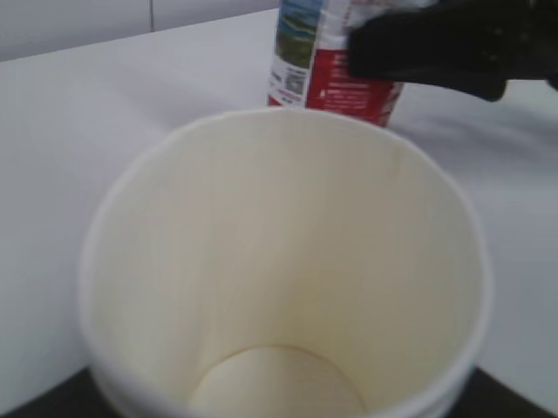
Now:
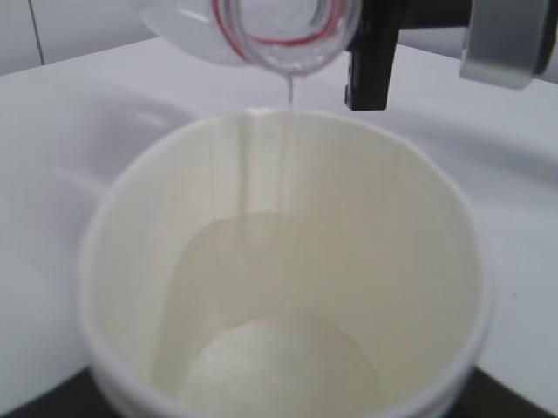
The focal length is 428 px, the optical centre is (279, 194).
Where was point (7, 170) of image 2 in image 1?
[139, 118]
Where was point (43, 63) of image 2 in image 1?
[150, 30]
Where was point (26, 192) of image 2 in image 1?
[159, 138]
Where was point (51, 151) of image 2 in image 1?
[173, 106]
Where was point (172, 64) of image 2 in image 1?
[264, 38]
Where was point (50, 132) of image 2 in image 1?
[168, 90]
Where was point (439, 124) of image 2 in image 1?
[526, 110]
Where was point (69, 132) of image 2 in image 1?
[184, 91]
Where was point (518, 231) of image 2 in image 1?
out of view
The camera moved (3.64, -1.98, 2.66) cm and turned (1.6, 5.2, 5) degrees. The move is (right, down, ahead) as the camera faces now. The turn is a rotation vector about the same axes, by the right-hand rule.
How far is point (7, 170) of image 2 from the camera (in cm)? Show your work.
Same point in image 1: (139, 118)
Lens distortion: small
With the camera's turn undone = (139, 118) rotated by (-1.6, -5.2, -5) degrees = (89, 142)
Disparity in x = 89 - 7 = 82 px
Pixels from centre = 89 - 279 = -190 px
Depth = (focal length · move right - pixels from centre · move ahead) / disparity = (428 · 3.64 - (-190) · 2.66) / 82 = (1557.92 - (-505.4)) / 82 = 2063.32 / 82 = 25.2 cm
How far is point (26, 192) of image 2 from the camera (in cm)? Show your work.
Same point in image 1: (159, 138)
Lens distortion: small
With the camera's turn undone = (159, 138) rotated by (-1.6, -5.2, -5) degrees = (112, 161)
Disparity in x = 112 - 26 = 86 px
Pixels from centre = 112 - 279 = -167 px
Depth = (focal length · move right - pixels from centre · move ahead) / disparity = (428 · 3.64 - (-167) · 2.66) / 86 = (1557.92 - (-444.22)) / 86 = 2002.14 / 86 = 23.3 cm
